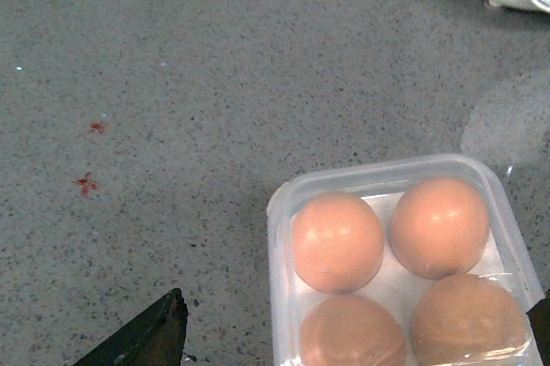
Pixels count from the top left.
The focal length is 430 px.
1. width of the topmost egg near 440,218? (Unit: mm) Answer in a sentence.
Edge to edge, the topmost egg near 440,218 spans 39mm.
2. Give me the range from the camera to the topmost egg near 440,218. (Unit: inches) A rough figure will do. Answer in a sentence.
The topmost egg near 440,218 is at a depth of 7in.
